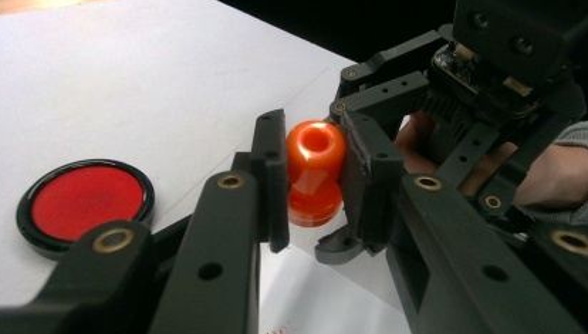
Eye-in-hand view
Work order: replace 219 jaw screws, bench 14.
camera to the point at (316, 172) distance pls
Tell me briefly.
Estimated at 3.9 inches.
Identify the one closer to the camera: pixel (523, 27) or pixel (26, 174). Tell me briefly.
Pixel (523, 27) is in front.
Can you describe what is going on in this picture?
Dark gripper jaws are holding a shiny orange plastic object above a white surface. A round black case with a red pad lies to the left. On the right, part of a second dark mechanical device is visible along with someone's hand.
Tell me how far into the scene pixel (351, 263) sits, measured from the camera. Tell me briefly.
8.3 inches or so.
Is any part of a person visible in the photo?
Yes, part of a person's hand and a grey sleeve can be seen on the right.
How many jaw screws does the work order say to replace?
219 jaw screws
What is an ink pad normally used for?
It is used to put ink on a stamp so that it can leave a mark on paper.
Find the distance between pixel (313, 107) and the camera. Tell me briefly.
About 13.6 inches.
